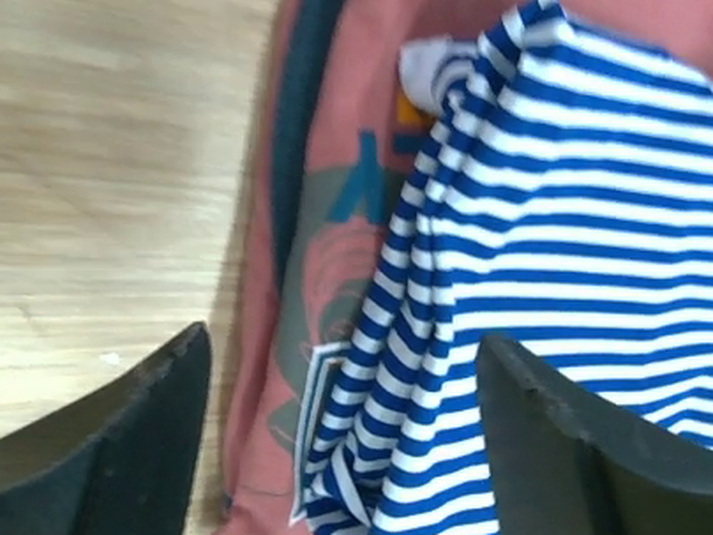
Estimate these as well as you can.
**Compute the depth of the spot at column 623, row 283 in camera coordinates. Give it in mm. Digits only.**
232

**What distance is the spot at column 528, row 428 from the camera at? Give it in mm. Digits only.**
103

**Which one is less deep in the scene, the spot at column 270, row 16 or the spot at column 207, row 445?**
spot at column 270, row 16

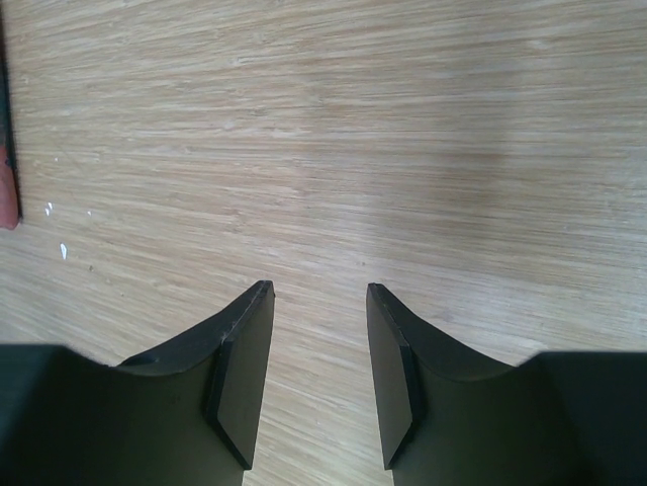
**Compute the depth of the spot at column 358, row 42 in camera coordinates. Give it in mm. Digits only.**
191

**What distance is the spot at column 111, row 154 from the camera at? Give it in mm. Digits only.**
309

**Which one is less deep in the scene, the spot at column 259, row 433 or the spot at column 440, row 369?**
spot at column 440, row 369

